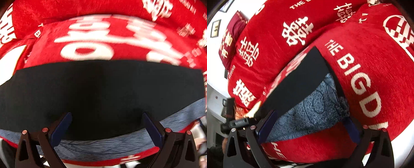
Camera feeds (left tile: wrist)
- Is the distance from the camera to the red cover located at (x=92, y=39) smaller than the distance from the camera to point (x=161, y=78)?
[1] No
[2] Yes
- 1
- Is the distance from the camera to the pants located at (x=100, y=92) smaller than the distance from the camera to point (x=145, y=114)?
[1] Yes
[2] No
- 2
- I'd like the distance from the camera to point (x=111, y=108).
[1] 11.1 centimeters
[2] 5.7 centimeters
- 1
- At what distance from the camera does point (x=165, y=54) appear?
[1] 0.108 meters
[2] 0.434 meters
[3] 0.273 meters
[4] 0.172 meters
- 4
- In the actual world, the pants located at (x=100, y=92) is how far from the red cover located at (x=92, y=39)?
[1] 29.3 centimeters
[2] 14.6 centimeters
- 2
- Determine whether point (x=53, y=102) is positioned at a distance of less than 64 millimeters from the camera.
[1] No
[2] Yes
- 1
